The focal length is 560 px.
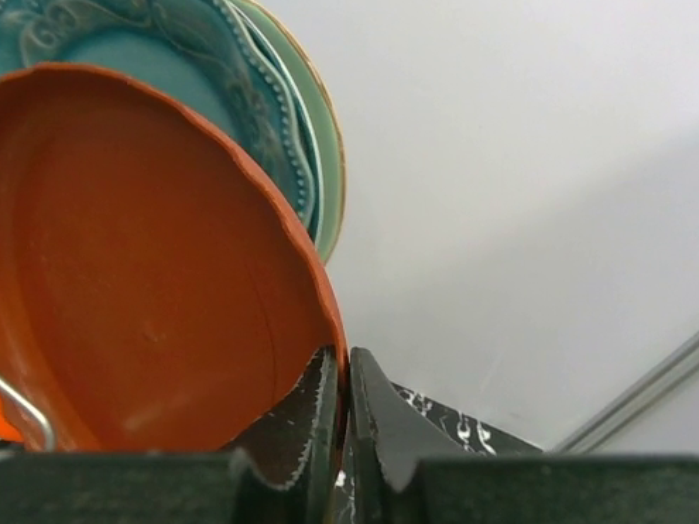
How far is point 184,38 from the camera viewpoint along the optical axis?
0.815 feet

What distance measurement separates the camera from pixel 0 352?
202 mm

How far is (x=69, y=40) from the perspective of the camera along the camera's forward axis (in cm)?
27.3

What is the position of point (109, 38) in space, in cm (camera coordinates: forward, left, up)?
(26.7, 11.4, 10.6)

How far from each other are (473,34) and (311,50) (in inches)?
5.85

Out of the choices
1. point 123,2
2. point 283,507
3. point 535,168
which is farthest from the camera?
point 535,168

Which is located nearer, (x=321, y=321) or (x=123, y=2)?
(x=321, y=321)

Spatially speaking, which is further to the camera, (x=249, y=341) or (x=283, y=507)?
(x=249, y=341)

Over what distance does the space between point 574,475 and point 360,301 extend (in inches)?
25.41

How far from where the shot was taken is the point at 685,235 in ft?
2.032

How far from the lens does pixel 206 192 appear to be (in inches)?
6.22

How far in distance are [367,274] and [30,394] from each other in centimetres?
47.6

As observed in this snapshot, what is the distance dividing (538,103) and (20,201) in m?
0.481

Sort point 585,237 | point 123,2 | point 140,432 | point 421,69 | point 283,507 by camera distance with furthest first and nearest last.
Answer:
point 585,237
point 421,69
point 123,2
point 140,432
point 283,507

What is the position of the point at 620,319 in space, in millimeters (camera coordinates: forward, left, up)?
(688, -340, -73)

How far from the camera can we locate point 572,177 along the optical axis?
0.584 meters

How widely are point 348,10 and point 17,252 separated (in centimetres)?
39.4

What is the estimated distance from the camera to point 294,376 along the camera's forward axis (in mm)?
163

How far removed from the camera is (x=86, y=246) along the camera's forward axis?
180 millimetres

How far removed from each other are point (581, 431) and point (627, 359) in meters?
0.140

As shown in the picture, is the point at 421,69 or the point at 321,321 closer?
the point at 321,321

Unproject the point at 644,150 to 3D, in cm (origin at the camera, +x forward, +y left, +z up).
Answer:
(56.6, -30.1, 11.4)

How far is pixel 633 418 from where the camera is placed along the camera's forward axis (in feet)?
2.422
